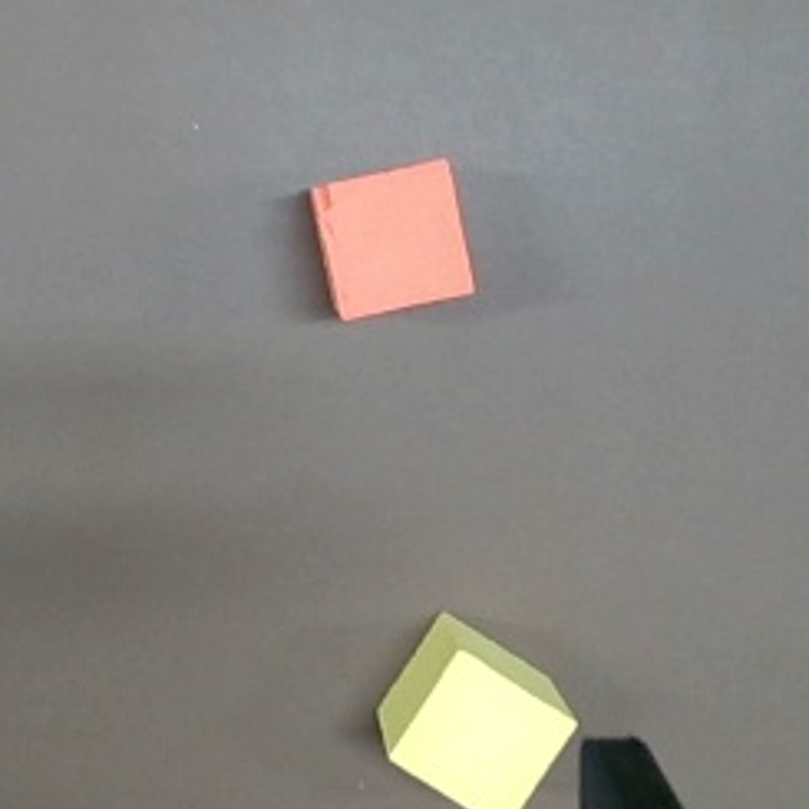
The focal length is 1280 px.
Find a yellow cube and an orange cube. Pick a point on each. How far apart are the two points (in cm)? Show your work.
Yellow cube: pixel (477, 724), depth ≈ 56.3 cm
Orange cube: pixel (391, 222), depth ≈ 54.5 cm
Difference in the image plane ≈ 22.4 cm
Depth difference = 56.3 - 54.5 = 1.8 cm
Total distance = √(difference in the image plane² + depth difference²) = √(22.4² + 1.8²) = 22.5 cm
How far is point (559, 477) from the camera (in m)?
0.617
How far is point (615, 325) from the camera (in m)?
0.614
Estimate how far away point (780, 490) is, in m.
0.620
